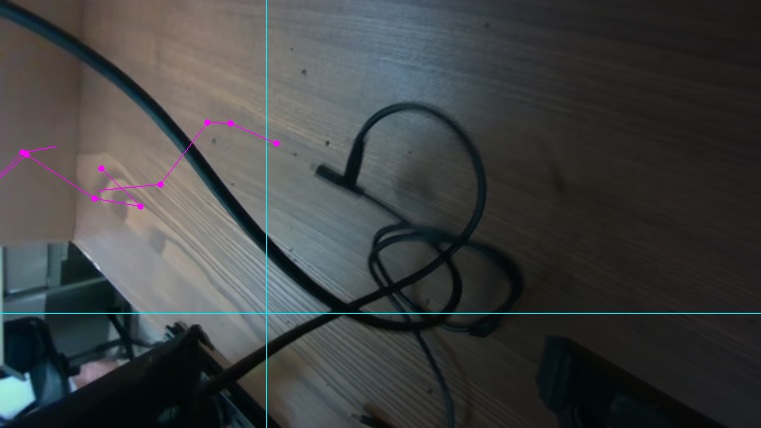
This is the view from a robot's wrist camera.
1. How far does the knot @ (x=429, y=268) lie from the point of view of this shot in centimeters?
34.4 cm.
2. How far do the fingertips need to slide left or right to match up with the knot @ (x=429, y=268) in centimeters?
Right by 4.6 cm.
